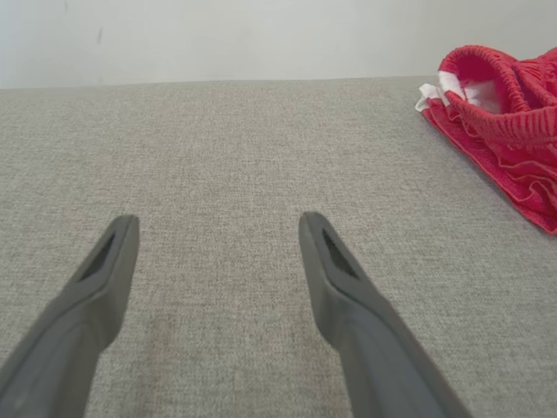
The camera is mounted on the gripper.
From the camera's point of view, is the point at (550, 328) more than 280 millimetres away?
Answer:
No
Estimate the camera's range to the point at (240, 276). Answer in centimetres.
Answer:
Roughly 16 centimetres from the viewpoint.
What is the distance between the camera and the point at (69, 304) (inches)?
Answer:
It's 3 inches away.
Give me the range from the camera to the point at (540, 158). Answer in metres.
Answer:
Roughly 0.19 metres from the viewpoint.
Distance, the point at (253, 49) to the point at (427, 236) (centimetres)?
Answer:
It's about 39 centimetres.
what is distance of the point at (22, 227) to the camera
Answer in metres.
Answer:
Close to 0.17 metres.
